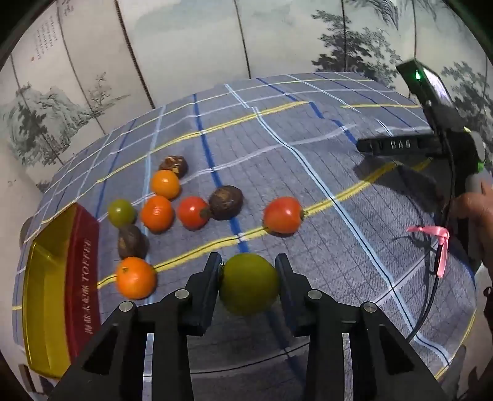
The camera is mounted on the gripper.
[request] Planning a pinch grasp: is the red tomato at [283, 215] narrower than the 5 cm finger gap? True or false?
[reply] True.
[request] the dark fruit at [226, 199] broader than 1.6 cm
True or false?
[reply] True.
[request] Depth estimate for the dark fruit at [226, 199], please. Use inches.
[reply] 7.0 in.
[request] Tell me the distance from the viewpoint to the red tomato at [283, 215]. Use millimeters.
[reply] 154 mm.
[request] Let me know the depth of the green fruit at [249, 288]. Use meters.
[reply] 0.095 m.
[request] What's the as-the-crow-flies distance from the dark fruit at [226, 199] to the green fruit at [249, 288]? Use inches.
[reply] 3.9 in.
